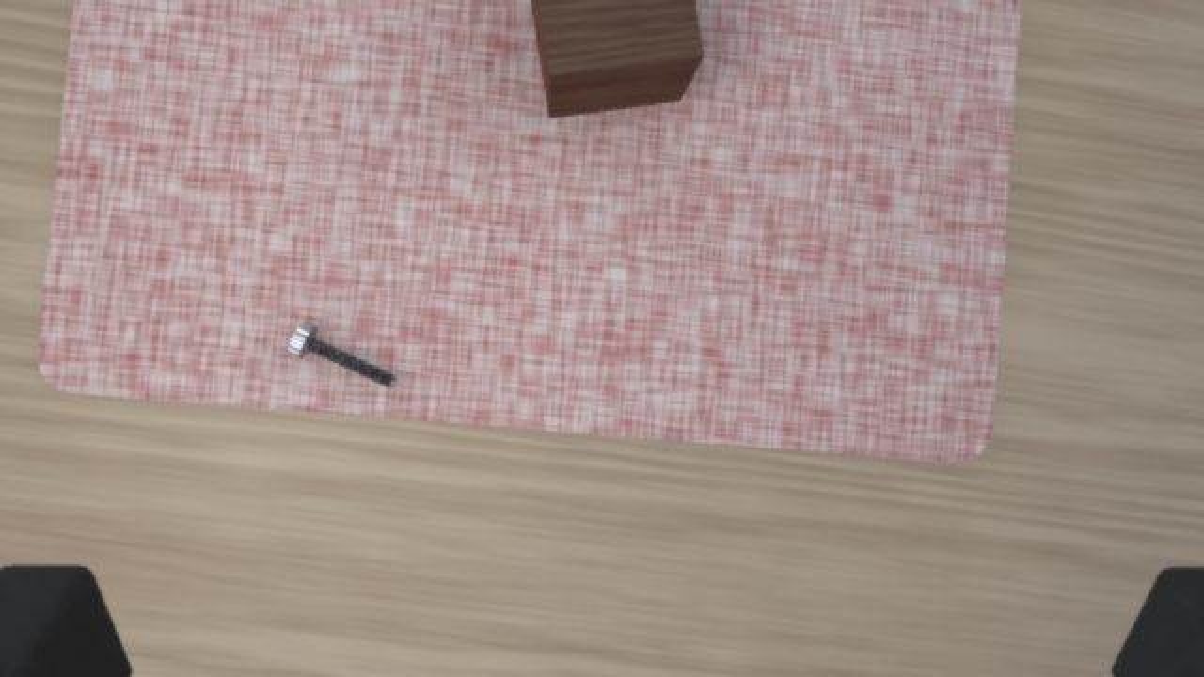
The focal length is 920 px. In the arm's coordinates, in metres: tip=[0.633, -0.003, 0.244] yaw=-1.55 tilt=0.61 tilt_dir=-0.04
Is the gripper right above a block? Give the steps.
Block: at (616, 53)
Going straight down, the gripper lands at: (562, 434)
Offset right in the image ≈ 0.016 m
Offset up in the image ≈ 0.135 m
Image right, in the arm's axes = (cos(yaw), sin(yaw)) = (cos(-1.55), sin(-1.55)) = (0.021, -1.000)
Image up, in the arm's axes = (-sin(yaw), cos(yaw)) = (1.000, 0.021)
Move = offset right × image right + offset up × image up = 0.016 × (0.021, -1.000) + 0.135 × (1.000, 0.021) = (0.135, -0.013) m
Goal = tip + move = (0.633, -0.003) + (0.135, -0.013) = (0.768, -0.016) m
Distance to move = √(0.135² + (-0.013)²) = 0.136 m
Lined up (within 0.02 m)? 0.136 ≥ 0.02, so no
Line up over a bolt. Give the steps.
Bolt: at (330, 352)
Going straight down, the gripper lands at: (562, 434)
Offset right in the image ≈ -0.089 m
Offset up in the image ≈ 0.032 m
Image right, in the arm's axes = (cos(yaw), sin(yaw)) = (cos(-1.55), sin(-1.55)) = (0.021, -1.000)
Image up, in the arm's axes = (-sin(yaw), cos(yaw)) = (1.000, 0.021)
Move = offset right × image right + offset up × image up = -0.089 × (0.021, -1.000) + 0.032 × (1.000, 0.021) = (0.030, 0.090) m
Goal = tip + move = (0.633, -0.003) + (0.030, 0.090) = (0.663, 0.087) m
Distance to move = √(0.030² + 0.090²) = 0.095 m
Lined up before the move (within 0.02 m)? 0.095 ≥ 0.02, so no
